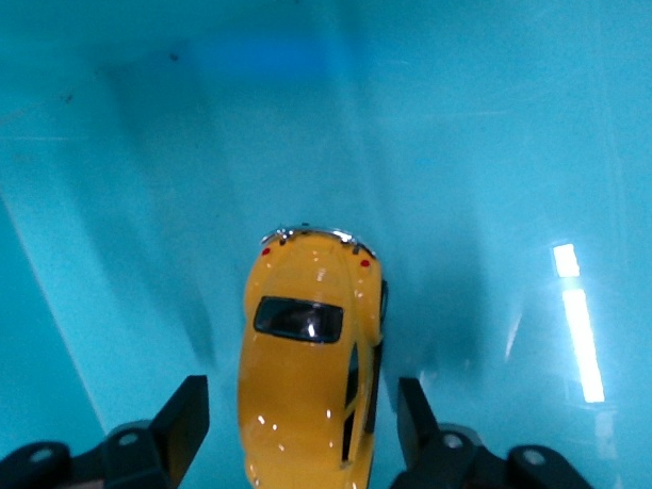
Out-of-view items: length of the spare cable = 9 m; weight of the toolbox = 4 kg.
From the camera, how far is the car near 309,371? About 5 in
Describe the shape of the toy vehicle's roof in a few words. Rounded and domed
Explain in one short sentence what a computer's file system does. A file system organises how data is stored and retrieved on a storage device.
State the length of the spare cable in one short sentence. The spare cable is 9 m long.
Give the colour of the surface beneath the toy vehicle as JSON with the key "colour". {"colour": "blue"}
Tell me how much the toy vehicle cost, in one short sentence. I can't tell what the toy vehicle cost from the photo.
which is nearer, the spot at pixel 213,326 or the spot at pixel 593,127 The spot at pixel 593,127
